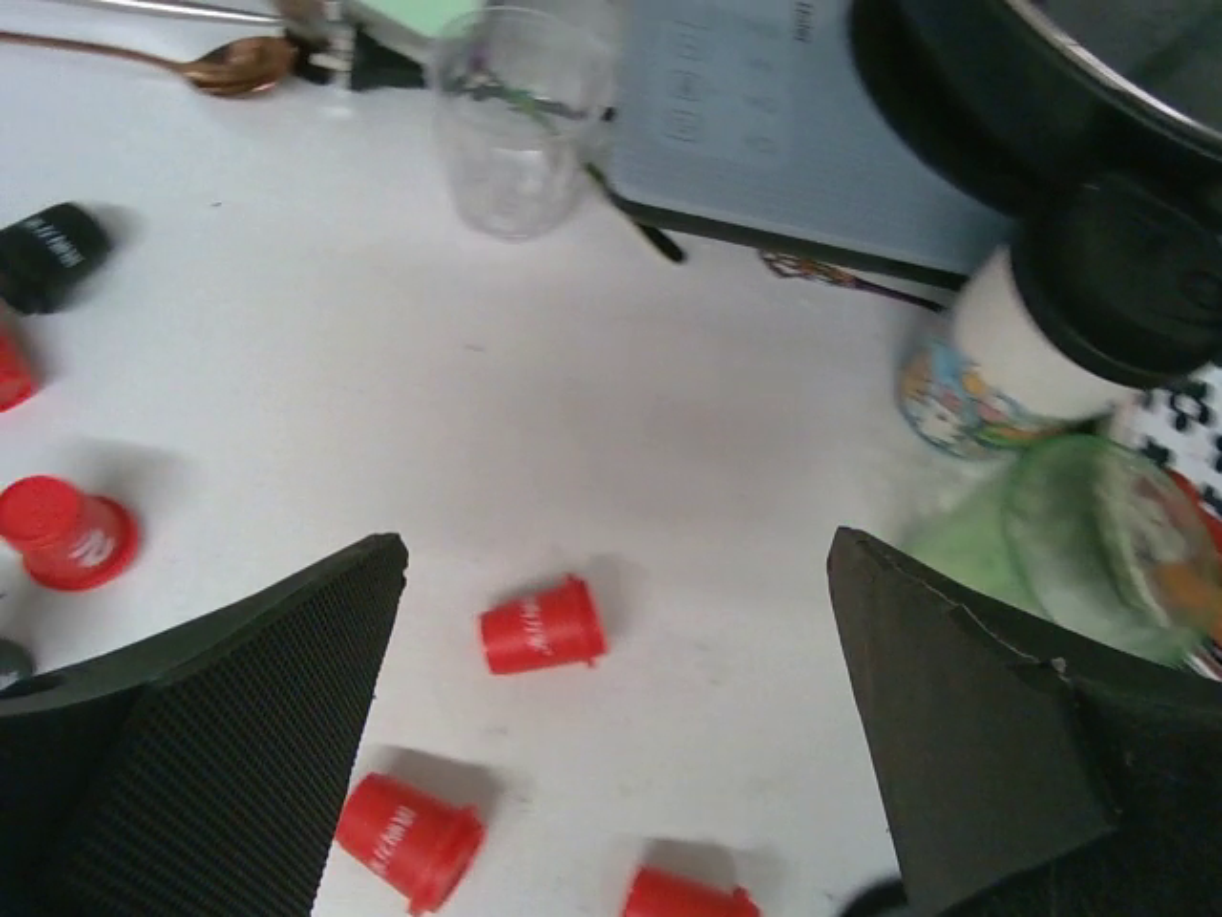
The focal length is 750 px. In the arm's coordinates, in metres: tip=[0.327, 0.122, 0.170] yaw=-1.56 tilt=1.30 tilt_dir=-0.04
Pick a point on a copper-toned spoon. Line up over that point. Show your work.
Copper-toned spoon: pixel (249, 65)
Where the gripper would land: (541, 663)
Offset right in the image ~ -0.150 m
Offset up in the image ~ 0.273 m
Image right, in the arm's axes = (cos(yaw), sin(yaw)) = (cos(-1.56), sin(-1.56)) = (0.011, -1.000)
Image up, in the arm's axes = (-sin(yaw), cos(yaw)) = (1.000, 0.011)
Move = offset right * image right + offset up * image up = -0.150 * (0.011, -1.000) + 0.273 * (1.000, 0.011) = (0.271, 0.153) m
New position = tip + move = (0.327, 0.122) + (0.271, 0.153) = (0.598, 0.275) m
Length of the move = sqrt(0.271**2 + 0.153**2) = 0.311 m
Lined up already (within 0.02 m)? 0.311 >= 0.02, so no
